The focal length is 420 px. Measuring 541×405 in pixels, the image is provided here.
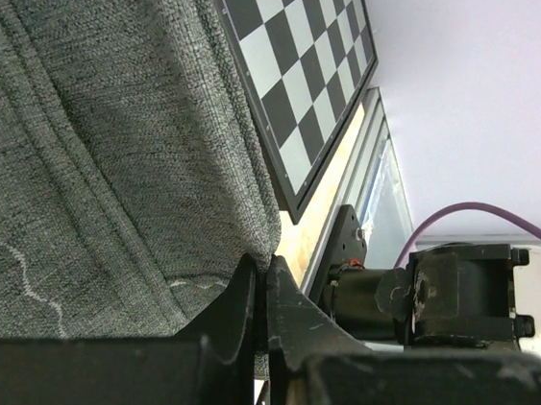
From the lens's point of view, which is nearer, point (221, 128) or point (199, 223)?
point (221, 128)

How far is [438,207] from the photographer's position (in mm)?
661

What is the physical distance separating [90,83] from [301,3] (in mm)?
224

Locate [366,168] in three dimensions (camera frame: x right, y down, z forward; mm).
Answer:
(114, -40, 499)

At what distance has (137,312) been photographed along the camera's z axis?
0.167m

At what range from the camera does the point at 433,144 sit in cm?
59.0

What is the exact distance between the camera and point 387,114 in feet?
1.912

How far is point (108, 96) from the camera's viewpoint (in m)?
0.137

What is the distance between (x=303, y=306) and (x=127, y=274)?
0.304 feet

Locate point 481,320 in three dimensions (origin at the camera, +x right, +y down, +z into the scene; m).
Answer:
(0.138, 0.077, 0.269)

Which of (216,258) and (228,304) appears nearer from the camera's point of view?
(228,304)

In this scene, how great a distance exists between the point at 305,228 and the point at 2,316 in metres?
0.250

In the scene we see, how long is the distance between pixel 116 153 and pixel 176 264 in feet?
0.166

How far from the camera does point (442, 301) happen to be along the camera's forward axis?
0.287m

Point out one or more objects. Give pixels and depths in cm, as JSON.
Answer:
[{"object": "napkin", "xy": [42, 126], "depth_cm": 13.4}]

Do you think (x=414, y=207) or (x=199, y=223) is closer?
(x=199, y=223)

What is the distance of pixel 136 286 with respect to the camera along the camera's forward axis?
16.5 centimetres

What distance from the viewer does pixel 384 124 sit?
1.903 ft
